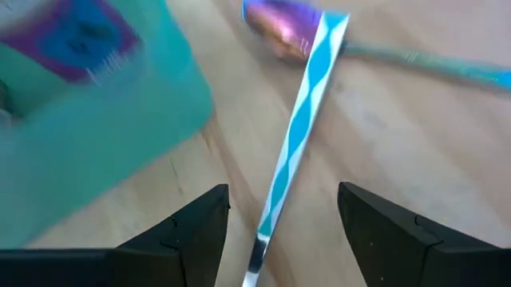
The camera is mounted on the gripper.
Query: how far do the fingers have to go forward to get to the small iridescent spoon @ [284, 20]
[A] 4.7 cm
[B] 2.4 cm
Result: [A]
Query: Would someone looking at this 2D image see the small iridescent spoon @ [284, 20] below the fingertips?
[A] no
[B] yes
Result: [A]
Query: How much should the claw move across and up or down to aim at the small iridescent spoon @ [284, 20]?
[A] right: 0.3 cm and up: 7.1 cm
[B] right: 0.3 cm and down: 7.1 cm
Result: [A]
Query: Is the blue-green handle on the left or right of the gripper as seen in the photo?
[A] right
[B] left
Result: [A]
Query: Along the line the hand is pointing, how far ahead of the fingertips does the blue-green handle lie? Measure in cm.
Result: 2.6 cm
